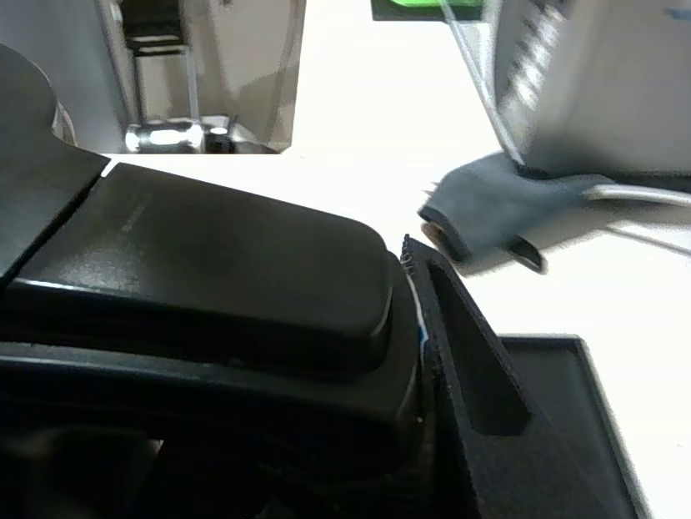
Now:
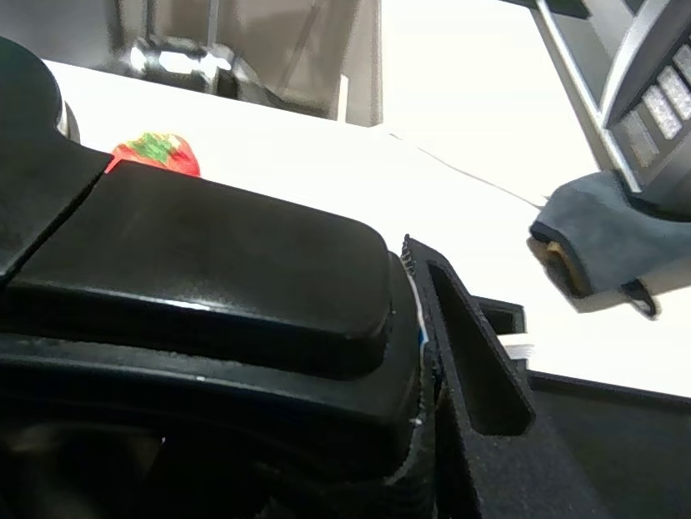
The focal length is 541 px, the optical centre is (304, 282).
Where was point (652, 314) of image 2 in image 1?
[539, 267]
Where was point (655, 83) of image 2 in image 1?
[516, 63]
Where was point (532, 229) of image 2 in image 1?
[420, 212]
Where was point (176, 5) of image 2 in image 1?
[171, 88]
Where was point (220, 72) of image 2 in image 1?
[211, 137]
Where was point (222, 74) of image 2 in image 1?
[216, 139]
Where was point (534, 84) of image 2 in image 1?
[444, 88]
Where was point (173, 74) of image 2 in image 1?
[163, 146]
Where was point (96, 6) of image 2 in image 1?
[101, 103]
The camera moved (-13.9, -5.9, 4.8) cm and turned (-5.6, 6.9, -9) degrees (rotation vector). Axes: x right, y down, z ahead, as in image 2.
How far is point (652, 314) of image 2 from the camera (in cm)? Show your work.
In image 1: (539, 267)
Lens distortion: small
With the camera's turn undone = (539, 267) rotated by (5.6, -6.9, 9) degrees = (470, 246)
Disparity in x = 470 - 652 = -182 px
Pixels from centre = 470 - 304 = 166 px
Depth = (focal length * move right - pixels from centre * move ahead) / disparity = (541 * (-13.9) - 166 * 4.8) / (-182) = (-7519.9 - 796.8) / (-182) = -8316.7 / (-182) = 45.7 cm
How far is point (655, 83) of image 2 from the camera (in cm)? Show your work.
In image 1: (516, 63)
Lens distortion: small
With the camera's turn undone = (516, 63) rotated by (5.6, -6.9, 9) degrees = (486, 42)
Disparity in x = 486 - 655 = -169 px
Pixels from centre = 486 - 304 = 182 px
Depth = (focal length * move right - pixels from centre * move ahead) / disparity = (541 * (-13.9) - 182 * 4.8) / (-169) = (-7519.9 - 873.6) / (-169) = -8393.5 / (-169) = 49.7 cm
